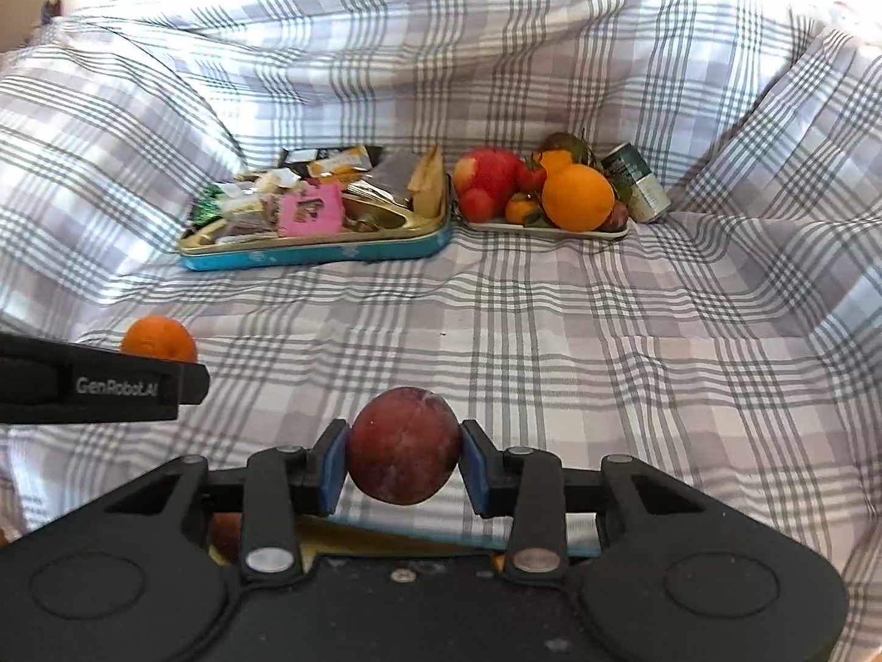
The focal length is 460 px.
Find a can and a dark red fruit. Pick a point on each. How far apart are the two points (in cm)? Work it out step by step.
Can: pixel (630, 173), depth ≈ 46.1 cm
Dark red fruit: pixel (406, 437), depth ≈ 12.2 cm
Offset across the image ≈ 32.8 cm
Depth offset = 46.1 - 12.2 = 33.9 cm
Distance = sqrt(offset across the image^2 + depth offset^2) = sqrt(32.8^2 + 33.9^2) = 47.2 cm
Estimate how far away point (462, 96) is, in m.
0.515
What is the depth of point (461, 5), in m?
0.433
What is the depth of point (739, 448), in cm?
22.4
